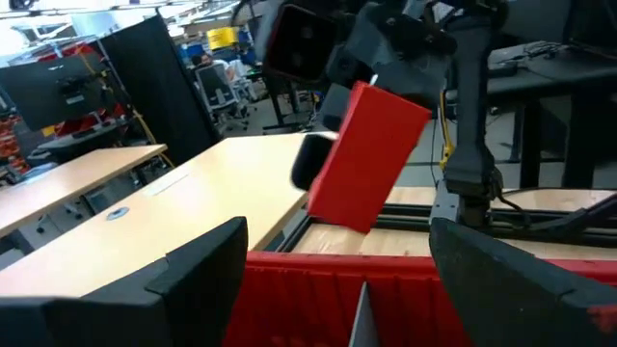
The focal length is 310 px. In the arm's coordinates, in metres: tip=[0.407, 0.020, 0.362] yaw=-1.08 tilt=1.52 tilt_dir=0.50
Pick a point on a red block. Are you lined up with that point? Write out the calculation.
Red block: pixel (367, 153)
Spot straight below the gripper: below the picture
Error right in the picture: about 0.016 m
Error up in the picture: about 0.024 m
Picture right, in the arm's axes = (cos(yaw), sin(yaw)) = (cos(-1.08), sin(-1.08)) = (0.471, -0.882)
Picture up, in the arm's axes = (-sin(yaw), cos(yaw)) = (0.882, 0.471)
Move = error right * picture right + error up * picture up = 0.016 * (0.471, -0.882) + 0.024 * (0.882, 0.471) = (0.029, -0.003) m
New position = tip + move = (0.407, 0.020) + (0.029, -0.003) = (0.436, 0.017) m
Distance to move = sqrt(0.029^2 + (-0.003)^2) = 0.029 m
Lined up (within 0.02 m)? 0.029 >= 0.02, so no
